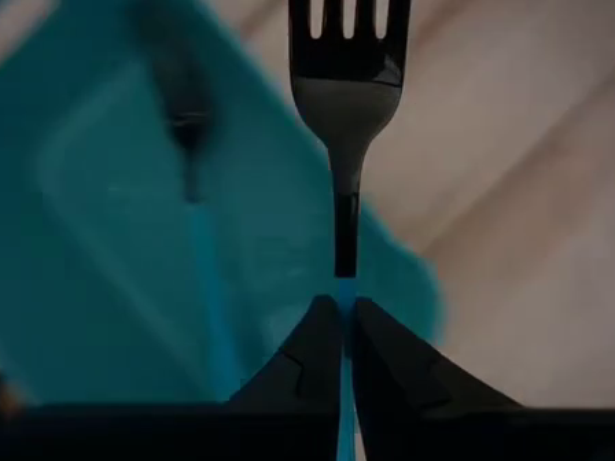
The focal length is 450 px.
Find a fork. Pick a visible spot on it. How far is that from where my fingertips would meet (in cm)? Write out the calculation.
Where the fingertips would meet: pixel (350, 323), depth ≈ 11.0 cm
Fork: pixel (347, 70), depth ≈ 9.4 cm
Ahead = object depth - fingertip depth = 9.4 - 11.0 = -1.6 cm
Right of the fingertips ≈ -0.2 cm
Down from the fingertips ≈ -5.6 cm
Straight-line distance = sqrt(ahead^2 + right^2 + down^2) = sqrt((-1.6)^2 + (-0.2)^2 + (-5.6)^2) = 5.8 cm
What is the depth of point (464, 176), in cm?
22.2
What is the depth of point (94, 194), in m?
0.228
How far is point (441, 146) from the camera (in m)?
0.222
